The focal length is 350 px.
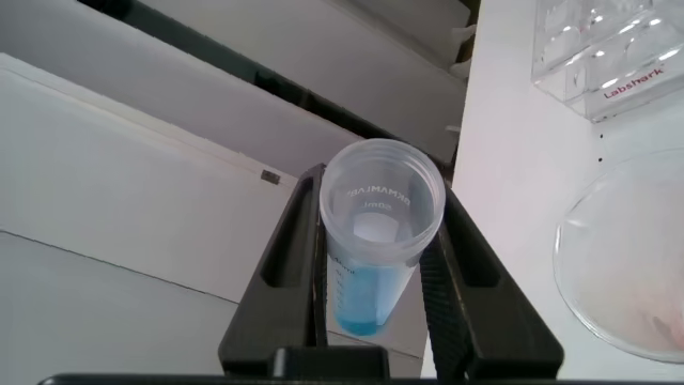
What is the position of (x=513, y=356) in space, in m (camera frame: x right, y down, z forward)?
(0.033, 0.031, 0.064)

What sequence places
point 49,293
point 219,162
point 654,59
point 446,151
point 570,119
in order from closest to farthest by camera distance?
point 654,59 → point 570,119 → point 219,162 → point 49,293 → point 446,151

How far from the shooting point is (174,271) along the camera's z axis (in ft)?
3.049

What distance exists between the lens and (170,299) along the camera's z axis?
0.950 m

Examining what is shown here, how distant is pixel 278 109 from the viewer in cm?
100.5

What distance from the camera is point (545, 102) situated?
342 mm

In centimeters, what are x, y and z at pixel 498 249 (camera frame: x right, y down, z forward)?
(15.3, 5.5, 32.2)

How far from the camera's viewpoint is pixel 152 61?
92.4 centimetres

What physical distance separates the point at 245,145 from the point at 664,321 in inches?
40.21

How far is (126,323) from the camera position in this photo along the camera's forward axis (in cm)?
91.3

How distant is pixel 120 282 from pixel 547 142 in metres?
1.027

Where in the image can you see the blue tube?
(373, 248)

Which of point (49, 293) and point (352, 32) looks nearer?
point (49, 293)

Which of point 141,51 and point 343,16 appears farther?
point 343,16

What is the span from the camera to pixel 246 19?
1.361 meters

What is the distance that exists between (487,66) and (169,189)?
718 millimetres

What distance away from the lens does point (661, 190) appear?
13.1 centimetres

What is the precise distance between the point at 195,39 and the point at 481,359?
1518mm
